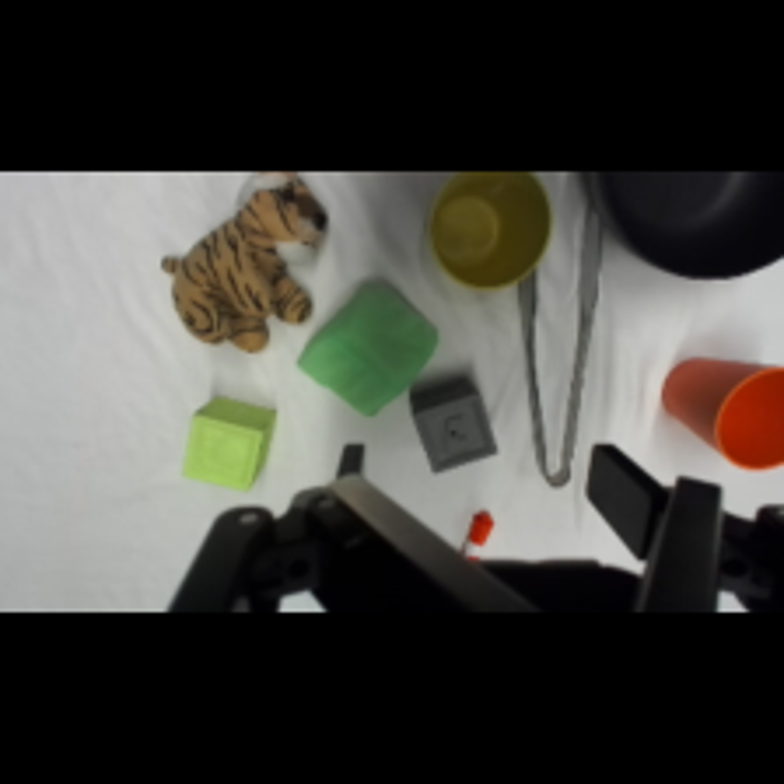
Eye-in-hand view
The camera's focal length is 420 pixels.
Operator: To slide the lime-green cube at pixel (229, 442) away from the grey cube at pixel (453, 421), which way do I push it, left or right, from the camera's view?
Robot: Left.
Operator: If a person described the grey cube at pixel (453, 421) as being to the left of the lime-green cube at pixel (229, 442) here, did they get it right?
Robot: No.
